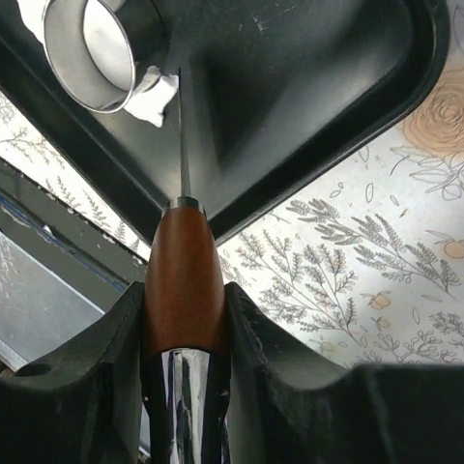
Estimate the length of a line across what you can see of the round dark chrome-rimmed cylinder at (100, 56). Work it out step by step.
Actual span ≈ 7.5 cm
Opposite edges: (46, 56), (164, 56)
Apparent span = 164 - 46 = 118 px
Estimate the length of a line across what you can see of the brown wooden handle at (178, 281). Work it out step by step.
Actual span ≈ 2.4 cm
Opposite edges: (146, 282), (222, 280)
Apparent span = sqrt((222 - 146)^2 + (282 - 280)^2) = 76 px
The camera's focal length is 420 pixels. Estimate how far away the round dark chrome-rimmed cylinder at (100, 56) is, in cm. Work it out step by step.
Depth = focal length * actual span / apparent span = 420 * 7.5 / 118 = 26.7 cm
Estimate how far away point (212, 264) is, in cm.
13.7
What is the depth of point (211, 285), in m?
0.127
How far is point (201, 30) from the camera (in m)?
0.233
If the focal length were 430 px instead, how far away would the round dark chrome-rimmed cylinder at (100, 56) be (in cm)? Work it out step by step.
Depth = focal length * actual span / apparent span = 430 * 7.5 / 118 = 27.3 cm
